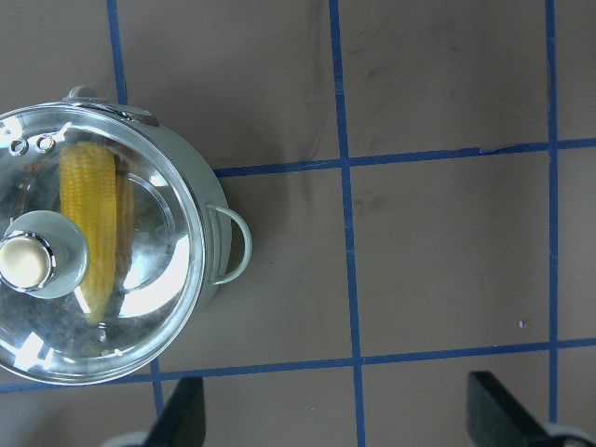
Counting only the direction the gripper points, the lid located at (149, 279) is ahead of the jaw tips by 24.2 cm.
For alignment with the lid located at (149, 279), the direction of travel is left.
